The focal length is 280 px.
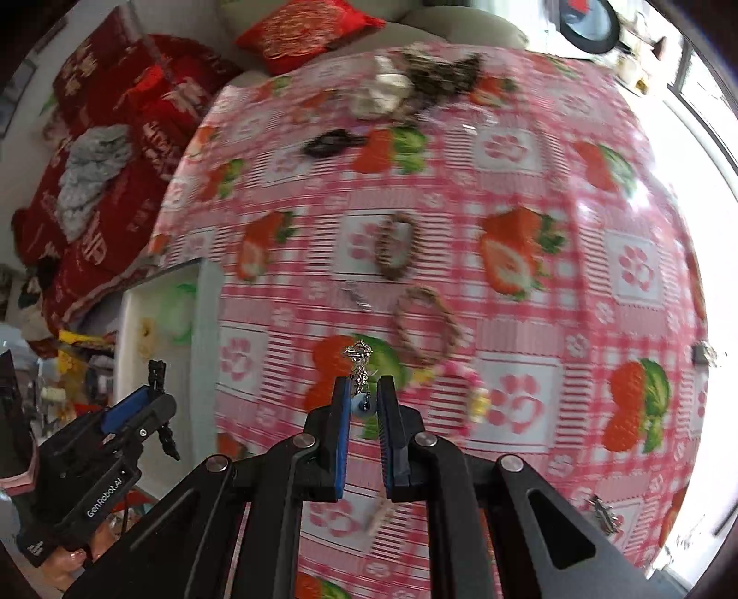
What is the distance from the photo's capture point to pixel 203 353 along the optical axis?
0.838 ft

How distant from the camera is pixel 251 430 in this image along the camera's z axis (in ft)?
0.796

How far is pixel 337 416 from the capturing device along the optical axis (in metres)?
0.088

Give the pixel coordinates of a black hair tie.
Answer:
(330, 143)

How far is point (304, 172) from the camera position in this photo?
0.987 feet

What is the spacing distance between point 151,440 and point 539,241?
502mm

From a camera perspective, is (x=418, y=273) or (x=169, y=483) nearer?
(x=418, y=273)

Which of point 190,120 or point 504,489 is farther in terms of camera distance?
point 190,120

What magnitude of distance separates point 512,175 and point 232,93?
59.7 centimetres

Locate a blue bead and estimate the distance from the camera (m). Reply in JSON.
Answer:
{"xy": [365, 404], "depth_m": 0.125}

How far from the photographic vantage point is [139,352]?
0.325 m

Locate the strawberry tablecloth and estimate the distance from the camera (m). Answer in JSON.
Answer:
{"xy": [508, 231], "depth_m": 0.212}

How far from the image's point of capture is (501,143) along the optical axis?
9.19 inches

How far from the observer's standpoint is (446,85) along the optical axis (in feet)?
0.797

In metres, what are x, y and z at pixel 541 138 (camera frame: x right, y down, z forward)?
(0.197, -0.192, 0.219)

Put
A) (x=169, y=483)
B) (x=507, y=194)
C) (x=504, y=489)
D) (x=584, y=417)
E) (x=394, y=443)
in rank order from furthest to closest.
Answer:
(x=169, y=483)
(x=507, y=194)
(x=584, y=417)
(x=394, y=443)
(x=504, y=489)

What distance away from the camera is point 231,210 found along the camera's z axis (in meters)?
0.327

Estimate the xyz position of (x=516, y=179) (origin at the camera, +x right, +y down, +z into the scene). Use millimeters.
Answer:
(149, -130, 220)

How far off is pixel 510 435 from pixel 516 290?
11.2 cm

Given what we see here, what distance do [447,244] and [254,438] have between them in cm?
24.9

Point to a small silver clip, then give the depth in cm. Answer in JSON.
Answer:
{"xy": [355, 295], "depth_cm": 24.2}
